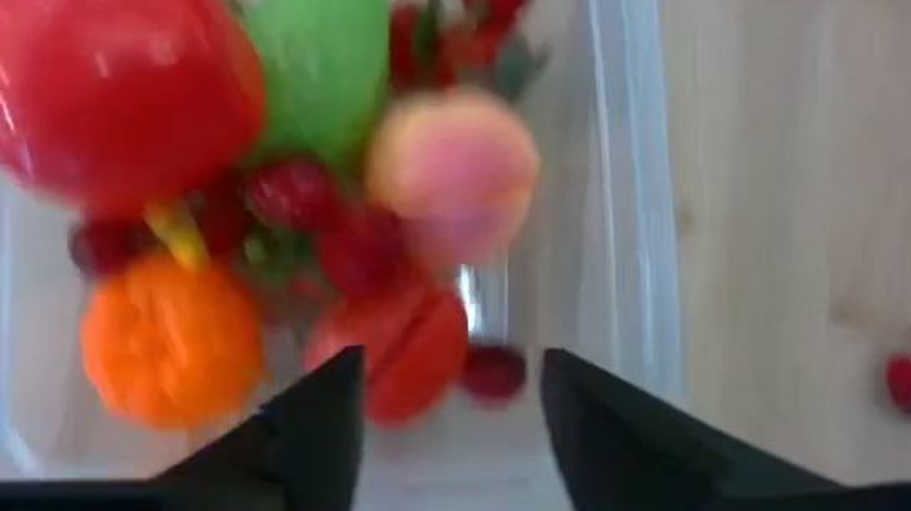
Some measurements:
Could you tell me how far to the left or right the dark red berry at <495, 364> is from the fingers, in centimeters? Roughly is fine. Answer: right by 2 centimeters
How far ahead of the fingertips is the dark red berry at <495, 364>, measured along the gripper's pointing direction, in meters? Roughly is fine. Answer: 0.06 meters
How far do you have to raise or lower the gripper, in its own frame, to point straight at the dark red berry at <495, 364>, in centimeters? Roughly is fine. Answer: down by 3 centimeters
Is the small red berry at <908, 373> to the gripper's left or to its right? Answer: right
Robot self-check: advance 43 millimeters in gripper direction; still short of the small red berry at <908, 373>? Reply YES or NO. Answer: YES
